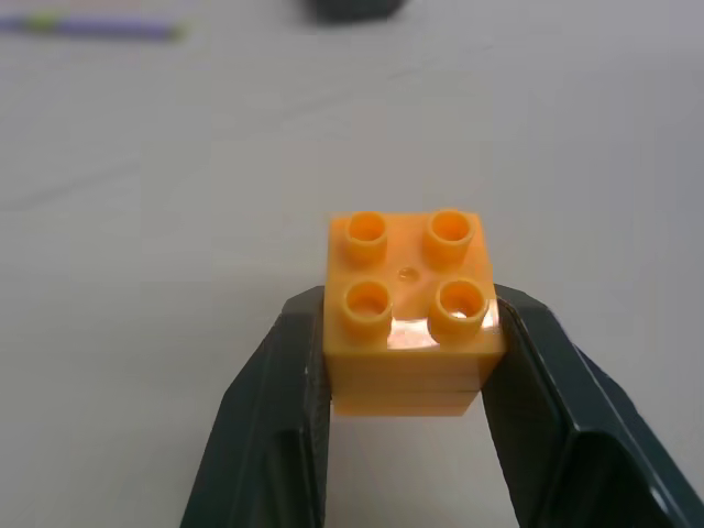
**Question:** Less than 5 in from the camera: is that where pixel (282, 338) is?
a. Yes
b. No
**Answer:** a

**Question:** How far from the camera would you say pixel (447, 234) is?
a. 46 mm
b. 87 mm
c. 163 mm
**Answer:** b

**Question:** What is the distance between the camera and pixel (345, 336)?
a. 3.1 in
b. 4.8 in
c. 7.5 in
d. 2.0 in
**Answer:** a

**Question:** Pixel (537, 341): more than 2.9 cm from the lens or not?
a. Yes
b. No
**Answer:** a

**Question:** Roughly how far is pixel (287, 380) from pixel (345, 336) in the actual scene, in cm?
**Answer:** 1.6 cm

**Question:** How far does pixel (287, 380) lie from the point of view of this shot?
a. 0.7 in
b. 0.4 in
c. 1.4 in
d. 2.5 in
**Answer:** d

